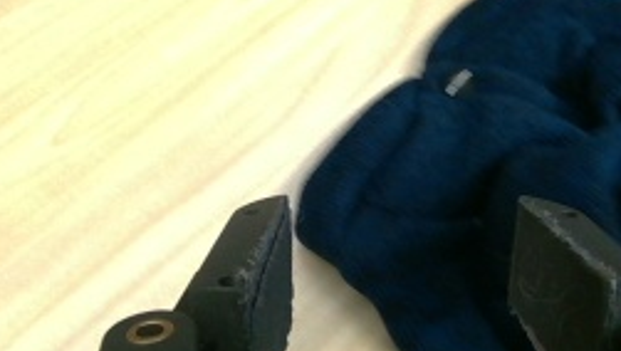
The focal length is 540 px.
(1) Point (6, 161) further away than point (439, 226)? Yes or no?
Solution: yes
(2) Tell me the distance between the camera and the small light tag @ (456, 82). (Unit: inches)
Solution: 8.0
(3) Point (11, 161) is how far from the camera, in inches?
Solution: 8.1
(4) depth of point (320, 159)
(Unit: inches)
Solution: 8.1
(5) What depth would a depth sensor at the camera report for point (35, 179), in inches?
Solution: 7.9
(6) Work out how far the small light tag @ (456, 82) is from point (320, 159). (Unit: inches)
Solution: 2.3
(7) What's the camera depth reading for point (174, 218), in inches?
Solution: 7.7
